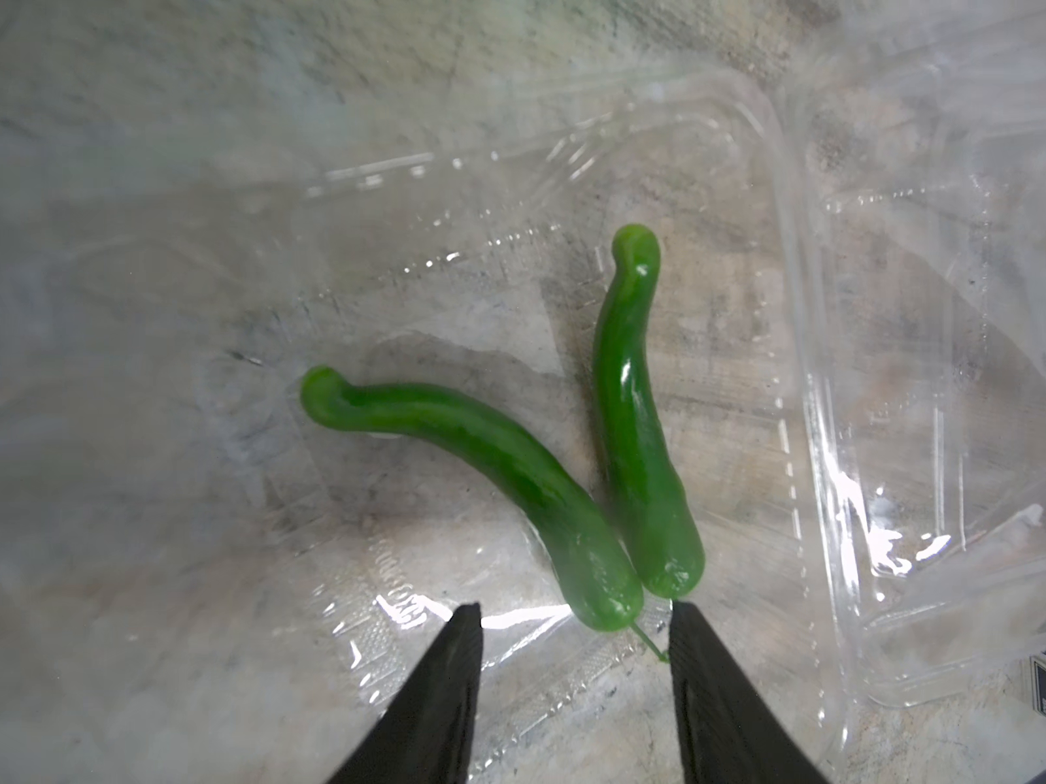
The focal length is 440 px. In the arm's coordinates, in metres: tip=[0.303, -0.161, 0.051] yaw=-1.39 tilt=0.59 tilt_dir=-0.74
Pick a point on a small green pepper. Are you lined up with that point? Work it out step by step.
Small green pepper: at (430, 412)
Where the gripper would land: (515, 547)
Error right in the image ~ -0.025 m
Error up in the image ~ 0.043 m
Image right, in the arm's axes = (cos(yaw), sin(yaw)) = (cos(-1.39), sin(-1.39)) = (0.180, -0.984)
Image up, in the arm's axes = (-sin(yaw), cos(yaw)) = (0.984, 0.180)
Move = error right * image right + error up * image up = -0.025 * (0.180, -0.984) + 0.043 * (0.984, 0.180) = (0.038, 0.032) m
New position = tip + move = (0.303, -0.161) + (0.038, 0.032) = (0.341, -0.129) m
Length of the move = sqrt(0.038**2 + 0.032**2) = 0.050 m
Lined up (within 0.02 m)? 0.050 >= 0.02, so no
